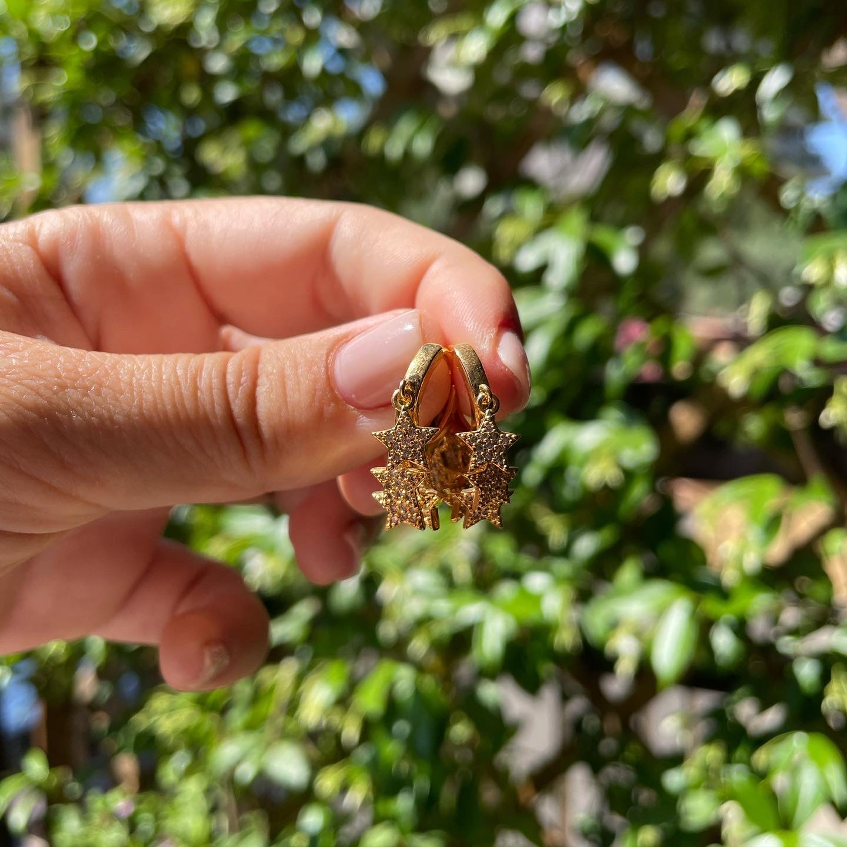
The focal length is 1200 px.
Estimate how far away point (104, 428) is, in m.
0.143
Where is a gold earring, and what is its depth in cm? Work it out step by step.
Position in the image: (444, 449)
Opposite edges: (436, 529), (453, 347)
Apparent size = √((453 - 436)² + (529 - 347)²) = 183 px
Physical size ≈ 2.3 cm
Distance from the camera = focal length · physical size / apparent size = 1200 · 2.3 / 183 = 15.1 cm
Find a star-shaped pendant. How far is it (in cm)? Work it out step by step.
Position in the image: (488, 444)
Opposite edges: (489, 412), (497, 524)
Apparent size = √((497 - 489)² + (524 - 412)²) = 112 px
Physical size ≈ 1.4 cm
Distance from the camera = focal length · physical size / apparent size = 1200 · 1.4 / 112 = 15.0 cm
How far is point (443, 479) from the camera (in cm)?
15.6
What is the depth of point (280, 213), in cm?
19.6
